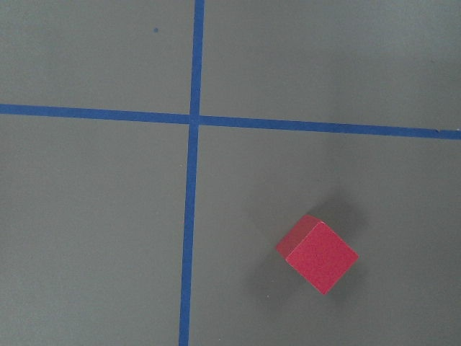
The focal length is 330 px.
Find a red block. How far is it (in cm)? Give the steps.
Position in the image: (311, 248)
Endpoints: (292, 229), (341, 275)
Apparent size = sqrt((341 - 292)^2 + (275 - 229)^2) = 67 px
Real size ≈ 6.3 cm
Distance = focal length * real size / apparent size = 330 * 6.3 / 67 = 31.0 cm
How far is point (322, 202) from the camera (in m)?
0.357
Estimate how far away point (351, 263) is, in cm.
30.9
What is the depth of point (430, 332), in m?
0.365
